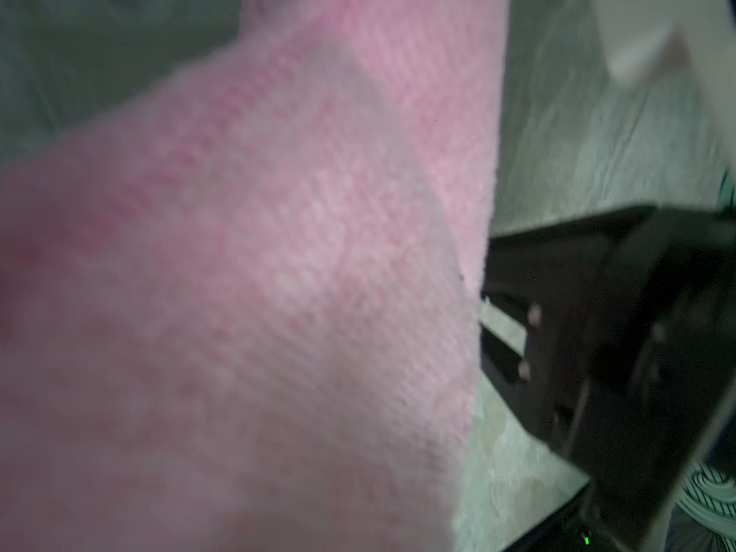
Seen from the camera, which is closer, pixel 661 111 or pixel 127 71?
pixel 127 71

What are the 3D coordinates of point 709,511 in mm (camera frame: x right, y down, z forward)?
(484, 314, 464)

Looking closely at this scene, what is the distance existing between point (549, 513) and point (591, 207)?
10.36 inches

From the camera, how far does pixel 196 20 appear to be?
4.05 inches

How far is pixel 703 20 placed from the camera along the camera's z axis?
7.2 centimetres

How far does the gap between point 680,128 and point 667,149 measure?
25 millimetres

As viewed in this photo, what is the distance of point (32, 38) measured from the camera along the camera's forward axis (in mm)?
84

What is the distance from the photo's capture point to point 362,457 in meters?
0.069

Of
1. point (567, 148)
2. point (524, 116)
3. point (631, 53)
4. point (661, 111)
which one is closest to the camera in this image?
point (631, 53)

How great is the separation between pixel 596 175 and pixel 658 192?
107 millimetres

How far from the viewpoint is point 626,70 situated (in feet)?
0.280

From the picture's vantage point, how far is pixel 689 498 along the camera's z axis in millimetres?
477

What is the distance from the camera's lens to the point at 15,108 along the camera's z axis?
8.5cm

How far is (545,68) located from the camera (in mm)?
193

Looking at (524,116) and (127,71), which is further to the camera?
(524,116)

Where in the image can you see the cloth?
(250, 287)

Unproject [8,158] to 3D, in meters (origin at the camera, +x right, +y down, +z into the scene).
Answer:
(-0.107, -0.033, 0.086)

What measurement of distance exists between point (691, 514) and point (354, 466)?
0.686 m
